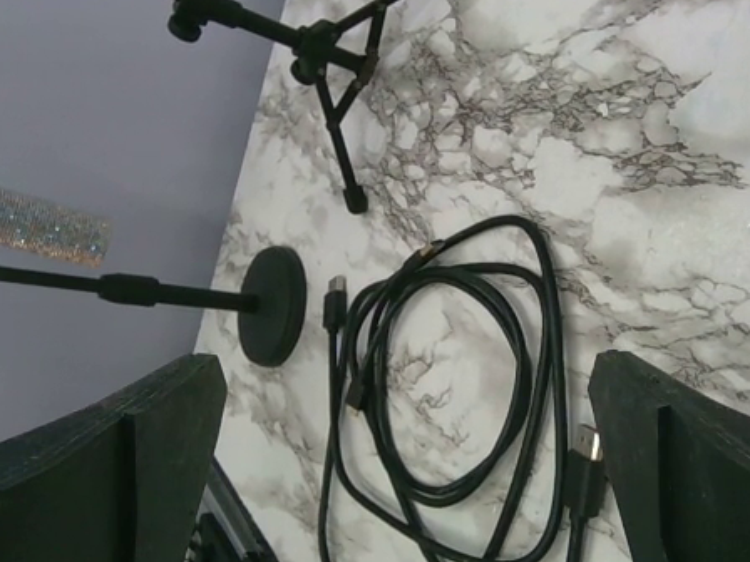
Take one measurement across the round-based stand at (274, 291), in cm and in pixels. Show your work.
Physical span ≈ 10.6 cm
Endpoints: (266, 366), (279, 246)
Apparent span = √((279 - 266)² + (366 - 246)²) = 121 px
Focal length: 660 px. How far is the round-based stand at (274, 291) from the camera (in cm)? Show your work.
Distance = focal length × physical span / apparent span = 660 × 10.6 / 121 = 57.8 cm
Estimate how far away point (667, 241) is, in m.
0.305
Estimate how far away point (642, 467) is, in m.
0.116
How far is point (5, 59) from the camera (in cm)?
60.3
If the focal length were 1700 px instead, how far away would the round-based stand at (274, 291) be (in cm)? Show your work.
Distance = focal length × physical span / apparent span = 1700 × 10.6 / 121 = 148.9 cm
